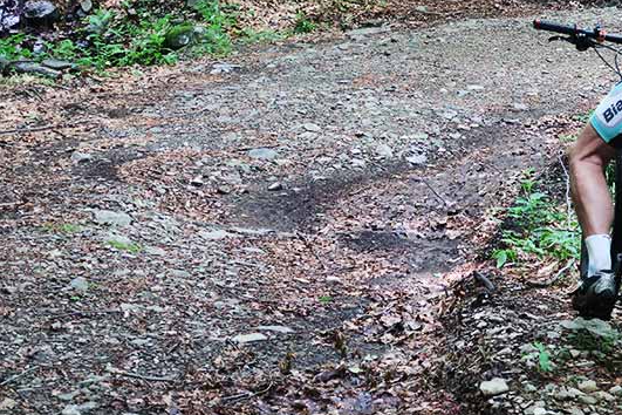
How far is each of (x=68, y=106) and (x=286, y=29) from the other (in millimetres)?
3440

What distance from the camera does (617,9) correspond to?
12.9m

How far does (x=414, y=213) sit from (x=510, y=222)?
84 centimetres

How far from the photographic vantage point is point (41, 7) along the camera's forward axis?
1152 cm

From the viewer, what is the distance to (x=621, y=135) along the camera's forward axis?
408 centimetres

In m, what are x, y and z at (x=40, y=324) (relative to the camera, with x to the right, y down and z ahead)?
(-1.25, 0.53, 4.90)

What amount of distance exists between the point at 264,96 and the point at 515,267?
4.31m

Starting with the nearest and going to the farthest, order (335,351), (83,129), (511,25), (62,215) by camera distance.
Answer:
(335,351)
(62,215)
(83,129)
(511,25)

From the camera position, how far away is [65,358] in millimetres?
4644

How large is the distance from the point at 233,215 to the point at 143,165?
1.01m

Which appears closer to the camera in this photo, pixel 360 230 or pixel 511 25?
pixel 360 230

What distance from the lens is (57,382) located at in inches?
175

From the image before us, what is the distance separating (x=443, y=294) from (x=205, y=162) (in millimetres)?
2645

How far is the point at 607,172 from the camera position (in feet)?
16.5

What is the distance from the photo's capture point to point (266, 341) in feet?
16.5

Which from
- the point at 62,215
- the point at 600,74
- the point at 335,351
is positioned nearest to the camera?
the point at 335,351

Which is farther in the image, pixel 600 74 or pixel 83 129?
pixel 600 74

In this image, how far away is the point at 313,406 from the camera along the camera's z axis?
449 centimetres

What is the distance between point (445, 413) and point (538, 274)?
1282mm

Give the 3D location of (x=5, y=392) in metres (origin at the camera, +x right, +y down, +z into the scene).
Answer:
(-1.23, 0.74, 4.31)

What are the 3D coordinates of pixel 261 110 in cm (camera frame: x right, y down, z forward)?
(-43, -86, 886)

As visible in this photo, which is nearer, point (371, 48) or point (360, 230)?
point (360, 230)

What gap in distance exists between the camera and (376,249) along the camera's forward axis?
6306 millimetres
